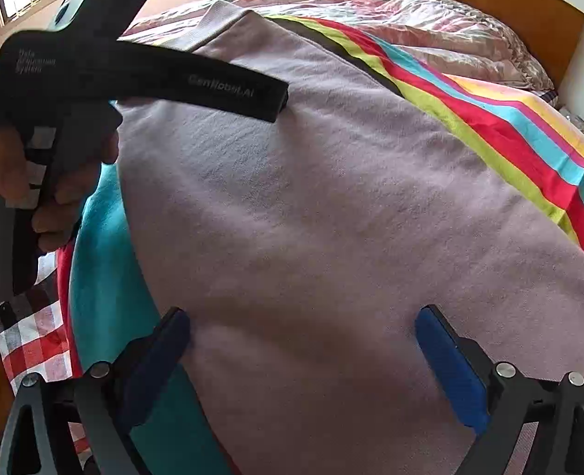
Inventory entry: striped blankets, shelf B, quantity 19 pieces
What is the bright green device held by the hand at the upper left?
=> The device is black, not bright green.
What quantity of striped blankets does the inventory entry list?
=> The entry lists 19 pieces.
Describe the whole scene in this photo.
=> A wrinkled mauve cloth is spread over colorful striped fabric, with teal and checkered fabric showing at the left. Two dark gripper fingers reach in from the bottom corners. At the upper left, a hand is holding another black device.
distance camera the mauve fabric at x=324, y=227
Answer in cm. A rough figure will do.
=> around 13 centimetres
Between the spot at pixel x=160, y=81 and the mauve fabric at x=324, y=227, how far is it, in cm? A rough figure will do.
=> around 9 centimetres
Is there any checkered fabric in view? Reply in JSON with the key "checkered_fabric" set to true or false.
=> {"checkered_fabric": true}
quick q: the spot at pixel x=70, y=301 under 5 centimetres from the cam?
=> no
